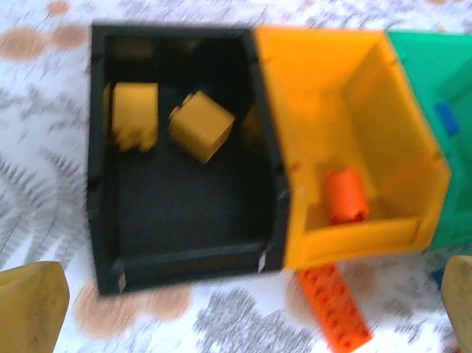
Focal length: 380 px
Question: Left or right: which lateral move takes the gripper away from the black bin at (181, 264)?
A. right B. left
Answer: A. right

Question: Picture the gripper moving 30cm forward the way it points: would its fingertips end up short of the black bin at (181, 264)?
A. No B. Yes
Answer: A. No

